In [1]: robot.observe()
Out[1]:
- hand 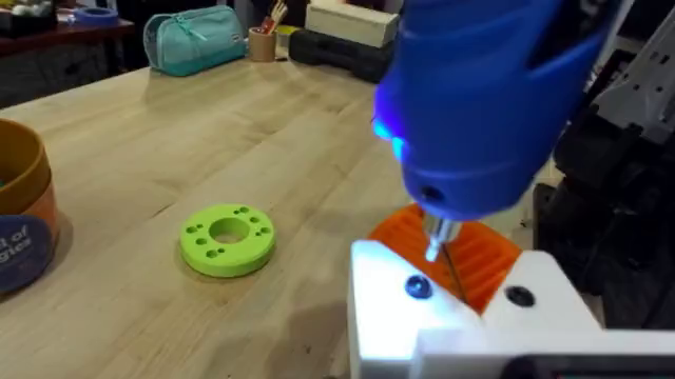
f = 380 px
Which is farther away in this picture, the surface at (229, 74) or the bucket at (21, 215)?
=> surface at (229, 74)
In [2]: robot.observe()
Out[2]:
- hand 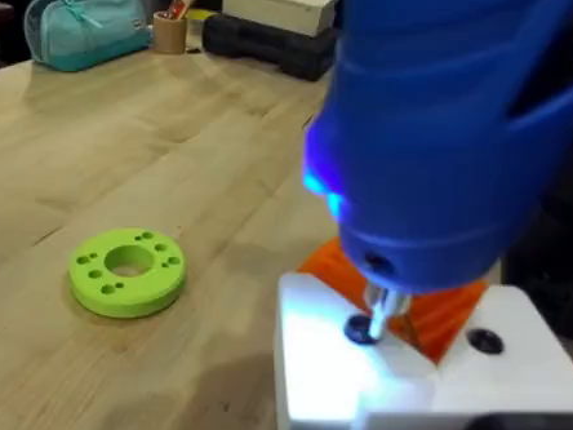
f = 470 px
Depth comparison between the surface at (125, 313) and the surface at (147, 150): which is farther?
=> surface at (147, 150)
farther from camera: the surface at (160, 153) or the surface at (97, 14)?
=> surface at (97, 14)
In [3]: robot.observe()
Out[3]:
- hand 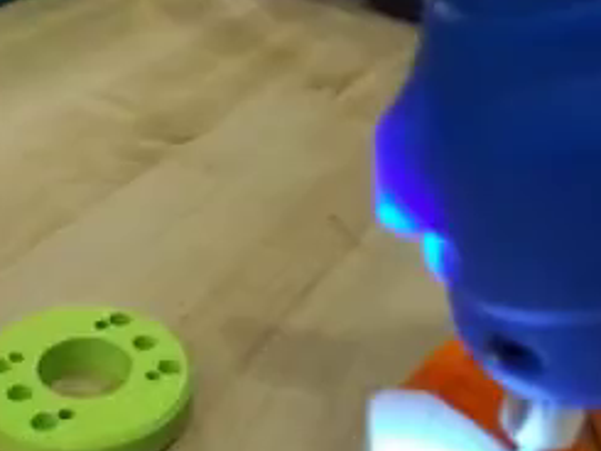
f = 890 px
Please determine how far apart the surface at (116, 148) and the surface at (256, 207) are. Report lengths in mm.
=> 101
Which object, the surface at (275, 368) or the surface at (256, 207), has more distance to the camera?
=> surface at (256, 207)
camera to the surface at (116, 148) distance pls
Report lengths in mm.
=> 558
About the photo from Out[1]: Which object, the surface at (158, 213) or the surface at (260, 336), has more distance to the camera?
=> surface at (158, 213)
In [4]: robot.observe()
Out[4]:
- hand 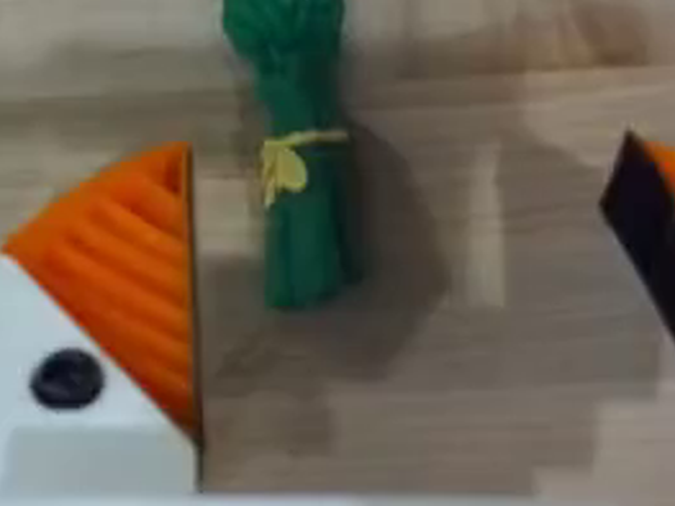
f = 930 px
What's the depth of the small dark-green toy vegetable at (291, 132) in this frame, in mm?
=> 162
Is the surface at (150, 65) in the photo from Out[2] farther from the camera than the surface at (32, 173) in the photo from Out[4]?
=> yes
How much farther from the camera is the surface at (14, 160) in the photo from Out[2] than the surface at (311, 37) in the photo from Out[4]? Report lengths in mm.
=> 305
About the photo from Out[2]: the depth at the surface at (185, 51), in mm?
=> 820
